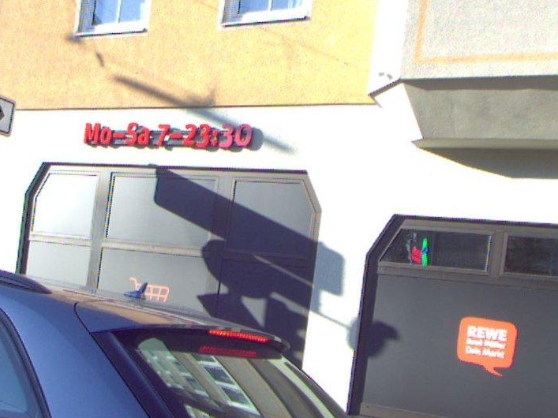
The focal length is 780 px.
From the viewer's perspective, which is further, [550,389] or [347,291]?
[347,291]

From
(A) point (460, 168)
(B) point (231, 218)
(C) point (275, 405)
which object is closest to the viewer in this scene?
(C) point (275, 405)

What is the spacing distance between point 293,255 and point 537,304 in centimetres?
297

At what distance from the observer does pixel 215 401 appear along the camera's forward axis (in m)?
2.81

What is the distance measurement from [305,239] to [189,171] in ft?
6.53

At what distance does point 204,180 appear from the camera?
35.5ft

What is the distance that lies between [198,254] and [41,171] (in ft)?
10.4

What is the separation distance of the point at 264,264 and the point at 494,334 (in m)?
2.99

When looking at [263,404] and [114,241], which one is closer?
[263,404]

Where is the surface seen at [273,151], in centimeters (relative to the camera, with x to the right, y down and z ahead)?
(-10, -71, 1043)

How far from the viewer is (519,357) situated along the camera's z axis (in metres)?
8.86

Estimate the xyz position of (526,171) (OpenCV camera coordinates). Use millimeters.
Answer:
(2706, -370, 9129)

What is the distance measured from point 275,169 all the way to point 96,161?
9.62 feet

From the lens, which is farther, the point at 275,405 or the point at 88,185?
the point at 88,185

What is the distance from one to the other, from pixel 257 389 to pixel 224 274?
311 inches

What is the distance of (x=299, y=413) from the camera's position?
256cm

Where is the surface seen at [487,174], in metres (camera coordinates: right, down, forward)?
(2.33, -0.34, 9.27)

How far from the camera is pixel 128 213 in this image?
1127cm

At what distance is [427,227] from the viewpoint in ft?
31.2

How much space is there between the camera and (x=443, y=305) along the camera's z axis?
927 cm

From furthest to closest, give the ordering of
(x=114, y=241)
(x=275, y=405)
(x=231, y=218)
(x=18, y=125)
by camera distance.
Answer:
(x=18, y=125) → (x=114, y=241) → (x=231, y=218) → (x=275, y=405)

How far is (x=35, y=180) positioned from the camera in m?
12.0

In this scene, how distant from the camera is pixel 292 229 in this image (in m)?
10.1
